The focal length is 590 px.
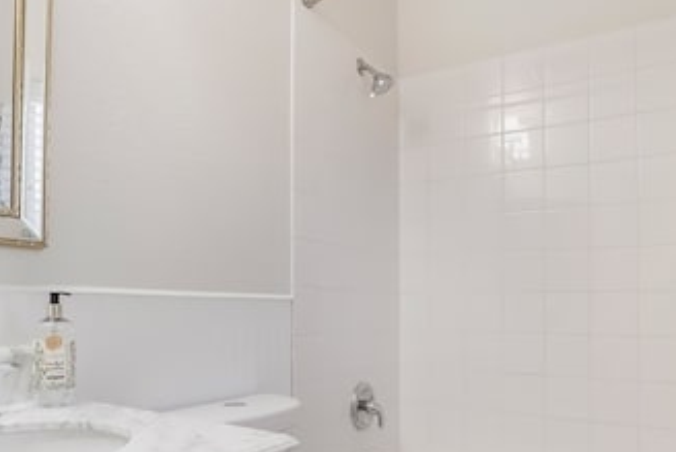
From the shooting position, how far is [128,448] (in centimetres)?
71

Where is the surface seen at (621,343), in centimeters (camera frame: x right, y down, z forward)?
(93, 40, 197)

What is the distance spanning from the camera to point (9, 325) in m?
1.00

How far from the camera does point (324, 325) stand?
6.11 ft

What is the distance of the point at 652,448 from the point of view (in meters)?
1.88

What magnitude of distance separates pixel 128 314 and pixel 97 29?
60 centimetres

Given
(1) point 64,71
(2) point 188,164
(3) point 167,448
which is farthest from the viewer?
(2) point 188,164

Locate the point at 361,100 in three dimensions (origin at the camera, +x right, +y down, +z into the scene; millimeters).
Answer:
(80, -444, 2206)

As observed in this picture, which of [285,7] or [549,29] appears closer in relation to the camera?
[285,7]

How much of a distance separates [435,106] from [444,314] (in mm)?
811

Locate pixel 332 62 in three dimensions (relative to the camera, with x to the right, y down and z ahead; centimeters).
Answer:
(-2, -53, 204)

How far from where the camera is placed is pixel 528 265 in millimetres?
2142

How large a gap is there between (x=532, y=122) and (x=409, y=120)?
1.57ft

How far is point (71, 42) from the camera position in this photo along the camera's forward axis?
3.91 feet

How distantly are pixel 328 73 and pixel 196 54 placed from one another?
0.61 m

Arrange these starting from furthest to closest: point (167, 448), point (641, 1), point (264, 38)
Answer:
point (641, 1) → point (264, 38) → point (167, 448)

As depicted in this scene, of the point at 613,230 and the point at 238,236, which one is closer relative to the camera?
the point at 238,236

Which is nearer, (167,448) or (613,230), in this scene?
(167,448)

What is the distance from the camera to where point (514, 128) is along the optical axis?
7.33 feet

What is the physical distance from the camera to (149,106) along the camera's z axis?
1350 mm

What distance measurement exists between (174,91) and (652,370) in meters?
1.67

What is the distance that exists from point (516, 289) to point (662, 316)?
46cm

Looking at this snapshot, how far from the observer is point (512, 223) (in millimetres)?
2187
